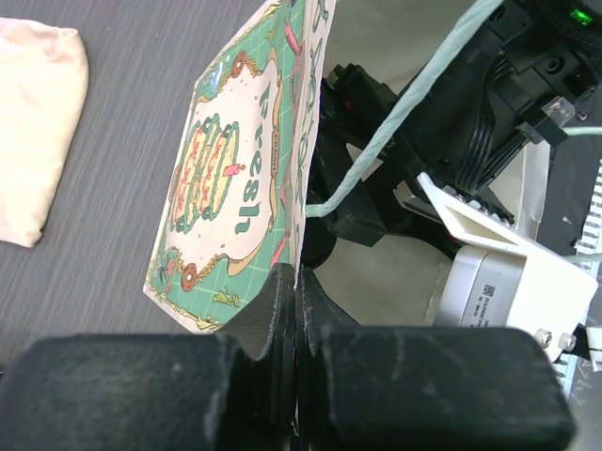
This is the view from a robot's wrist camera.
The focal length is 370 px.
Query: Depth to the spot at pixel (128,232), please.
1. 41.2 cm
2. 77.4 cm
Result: 1.
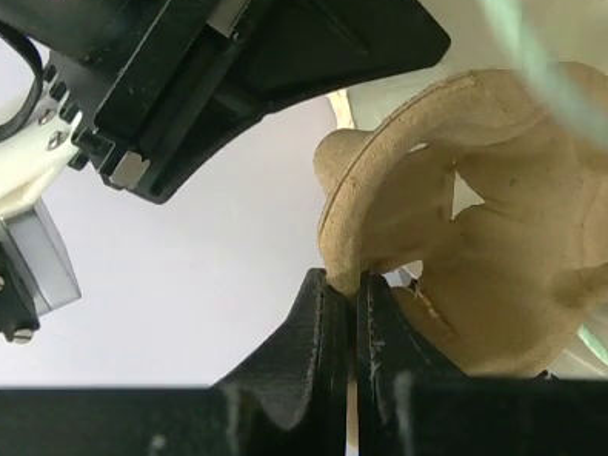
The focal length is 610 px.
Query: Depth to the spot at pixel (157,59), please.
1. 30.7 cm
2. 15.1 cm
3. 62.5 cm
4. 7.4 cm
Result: 2.
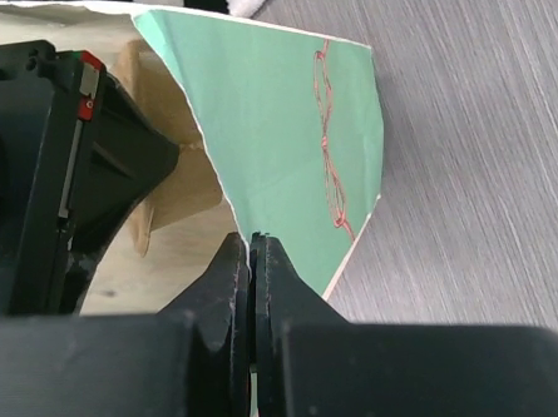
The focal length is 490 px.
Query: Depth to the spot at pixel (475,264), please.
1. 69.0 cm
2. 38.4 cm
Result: 2.
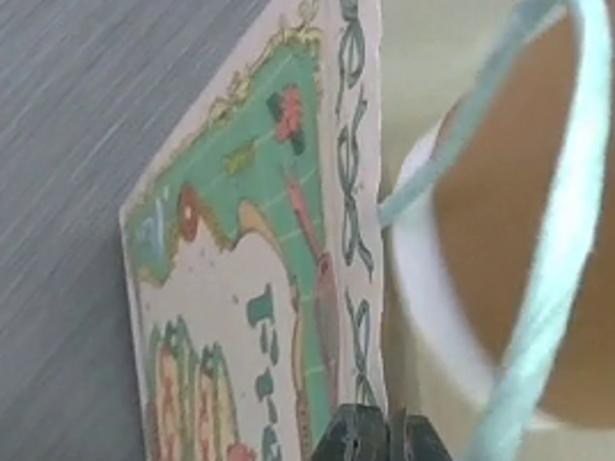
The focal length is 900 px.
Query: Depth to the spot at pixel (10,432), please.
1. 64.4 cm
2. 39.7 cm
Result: 2.
